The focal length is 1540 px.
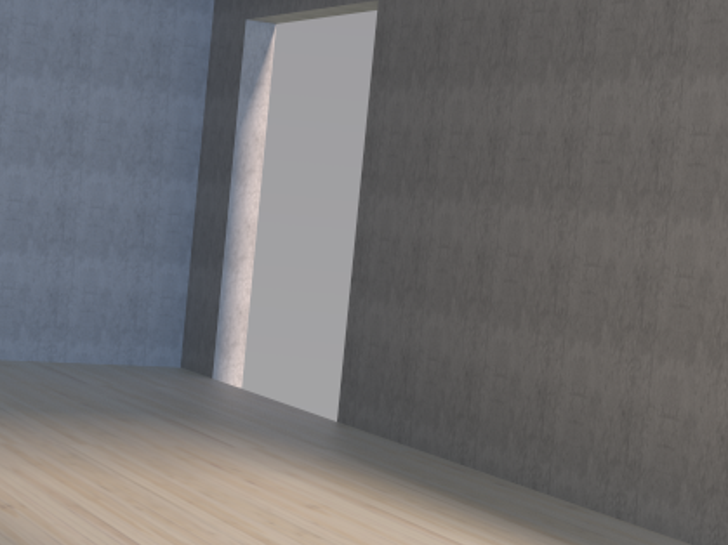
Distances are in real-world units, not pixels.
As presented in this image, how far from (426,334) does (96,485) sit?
2089 millimetres

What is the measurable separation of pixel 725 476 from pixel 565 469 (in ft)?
2.74

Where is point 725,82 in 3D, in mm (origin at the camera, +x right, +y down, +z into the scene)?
(1226, -652, 5487)

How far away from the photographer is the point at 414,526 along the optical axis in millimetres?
5233

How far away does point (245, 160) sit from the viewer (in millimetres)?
8795

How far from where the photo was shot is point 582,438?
19.7 feet

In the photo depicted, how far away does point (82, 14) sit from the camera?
8691 millimetres

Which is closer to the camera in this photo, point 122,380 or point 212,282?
point 122,380

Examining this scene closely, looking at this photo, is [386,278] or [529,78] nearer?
[529,78]

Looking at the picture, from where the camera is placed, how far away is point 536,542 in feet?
17.1

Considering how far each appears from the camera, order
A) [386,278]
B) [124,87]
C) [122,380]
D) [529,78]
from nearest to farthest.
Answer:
[529,78], [386,278], [122,380], [124,87]

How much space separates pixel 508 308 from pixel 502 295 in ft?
0.21

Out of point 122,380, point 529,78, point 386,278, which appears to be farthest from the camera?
point 122,380

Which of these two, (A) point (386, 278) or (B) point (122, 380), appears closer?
(A) point (386, 278)

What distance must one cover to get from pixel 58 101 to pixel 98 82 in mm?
268

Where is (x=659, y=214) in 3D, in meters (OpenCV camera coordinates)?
(1.05, -0.21, 5.72)

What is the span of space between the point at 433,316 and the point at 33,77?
3022mm

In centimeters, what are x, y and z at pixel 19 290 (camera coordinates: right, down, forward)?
(-196, 10, 863)

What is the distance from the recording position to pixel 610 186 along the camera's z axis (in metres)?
5.96

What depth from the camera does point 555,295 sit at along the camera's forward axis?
6.20m

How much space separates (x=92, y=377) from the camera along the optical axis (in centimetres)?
827

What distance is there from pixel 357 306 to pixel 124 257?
202 cm

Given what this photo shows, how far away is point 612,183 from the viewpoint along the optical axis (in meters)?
5.95
